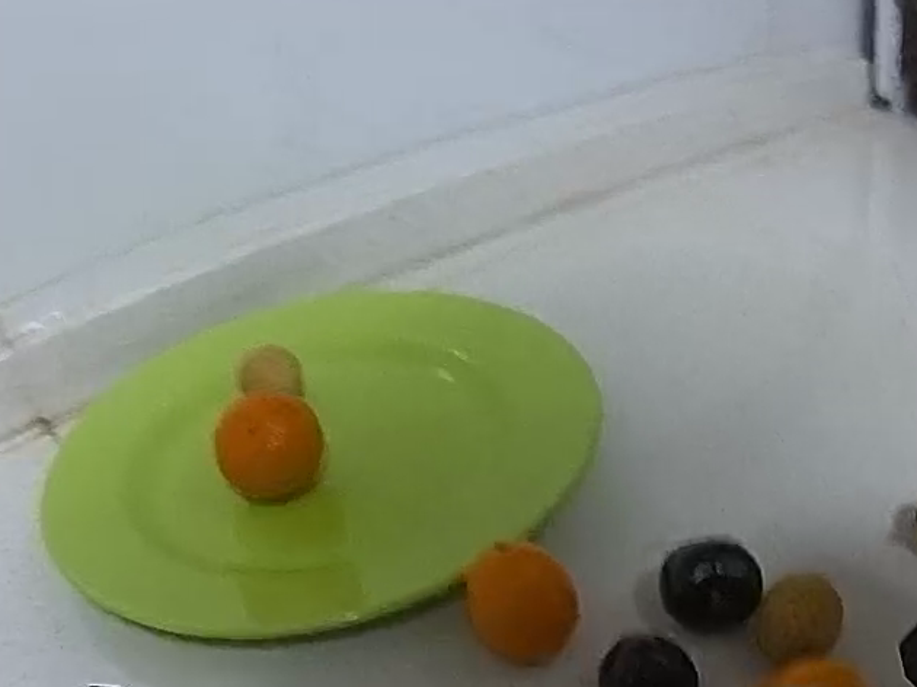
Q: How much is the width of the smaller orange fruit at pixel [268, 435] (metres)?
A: Roughly 0.039 metres.
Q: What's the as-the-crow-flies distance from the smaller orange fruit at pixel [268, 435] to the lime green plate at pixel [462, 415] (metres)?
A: Roughly 0.082 metres.
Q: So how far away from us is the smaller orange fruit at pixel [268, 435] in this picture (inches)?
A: Roughly 12.1 inches.
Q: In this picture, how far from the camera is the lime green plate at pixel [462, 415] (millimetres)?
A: Roughly 352 millimetres.
